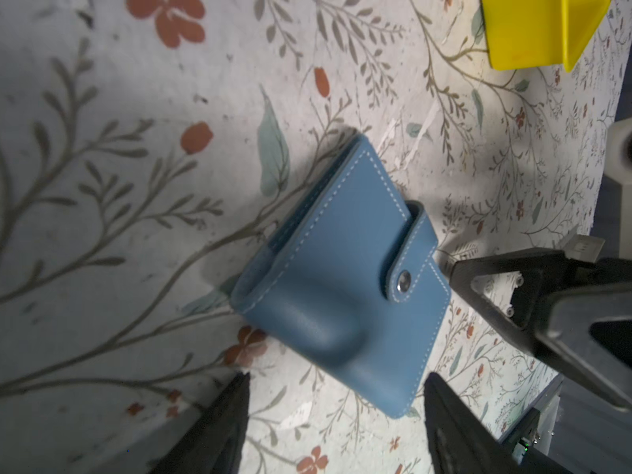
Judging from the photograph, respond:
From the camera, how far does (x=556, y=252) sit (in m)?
0.145

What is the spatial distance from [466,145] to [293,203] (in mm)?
127

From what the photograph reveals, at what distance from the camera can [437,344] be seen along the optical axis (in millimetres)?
178

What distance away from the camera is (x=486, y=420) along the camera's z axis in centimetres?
26.4

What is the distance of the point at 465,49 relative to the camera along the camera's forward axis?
0.144m

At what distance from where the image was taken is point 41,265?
0.065 meters

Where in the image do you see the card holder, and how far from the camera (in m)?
[341,287], 0.094 m

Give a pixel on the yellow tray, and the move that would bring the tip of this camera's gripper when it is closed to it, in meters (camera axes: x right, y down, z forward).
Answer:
(531, 36), offset (0.109, -0.151, 0.040)

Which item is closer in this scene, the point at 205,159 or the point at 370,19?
the point at 205,159

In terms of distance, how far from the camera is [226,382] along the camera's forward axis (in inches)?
3.72

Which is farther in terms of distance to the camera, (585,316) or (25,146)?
(585,316)

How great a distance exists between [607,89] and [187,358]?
59.1 cm

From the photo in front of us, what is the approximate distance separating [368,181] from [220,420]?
0.278ft

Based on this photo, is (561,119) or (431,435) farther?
(561,119)

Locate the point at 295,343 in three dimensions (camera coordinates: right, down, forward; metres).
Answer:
(-0.006, 0.033, 0.087)

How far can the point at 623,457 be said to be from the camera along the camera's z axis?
0.435 meters

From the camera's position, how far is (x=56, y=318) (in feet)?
0.222

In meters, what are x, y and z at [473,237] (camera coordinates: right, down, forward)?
(0.114, 0.001, 0.185)

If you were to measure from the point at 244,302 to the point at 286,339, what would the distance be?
0.018 metres
